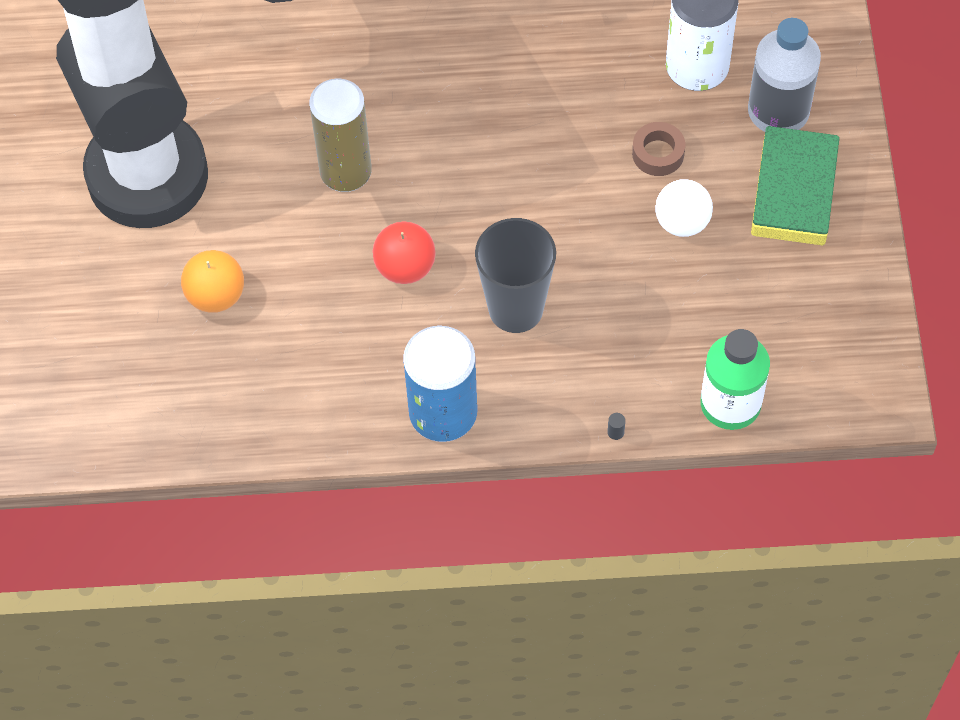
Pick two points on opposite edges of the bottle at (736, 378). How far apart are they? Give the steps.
True size: about 5.7 cm
Edges: (704, 373), (765, 384)
Apparent size = sqrt((765 - 704)^2 + (384 - 373)^2) = 62 px
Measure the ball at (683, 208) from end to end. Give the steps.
True size: about 5.5 cm
Edges: (664, 228), (703, 188)
Apparent size = sqrt((703 - 664)^2 + (228 - 188)^2) = 56 px
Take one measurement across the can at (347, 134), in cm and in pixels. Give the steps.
True size: about 5.2 cm
Edges: (314, 138), (367, 132)
Apparent size = sqrt((367 - 314)^2 + (138 - 132)^2) = 53 px
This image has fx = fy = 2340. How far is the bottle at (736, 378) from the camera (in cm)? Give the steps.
Depth = focal length * true size / apparent size = 2340 * 5.7 / 62 = 215.1 cm
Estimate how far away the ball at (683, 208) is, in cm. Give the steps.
Depth = focal length * true size / apparent size = 2340 * 5.5 / 56 = 229.8 cm
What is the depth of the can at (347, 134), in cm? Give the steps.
Depth = focal length * true size / apparent size = 2340 * 5.2 / 53 = 229.6 cm
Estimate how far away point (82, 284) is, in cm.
232.4
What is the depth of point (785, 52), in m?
2.287
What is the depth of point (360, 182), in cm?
235.6
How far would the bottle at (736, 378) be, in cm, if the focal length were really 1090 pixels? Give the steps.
Depth = focal length * true size / apparent size = 1090 * 5.7 / 62 = 100.2 cm
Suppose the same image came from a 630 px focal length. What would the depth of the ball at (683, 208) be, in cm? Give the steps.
Depth = focal length * true size / apparent size = 630 * 5.5 / 56 = 61.9 cm
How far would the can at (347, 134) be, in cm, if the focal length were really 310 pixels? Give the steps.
Depth = focal length * true size / apparent size = 310 * 5.2 / 53 = 30.4 cm
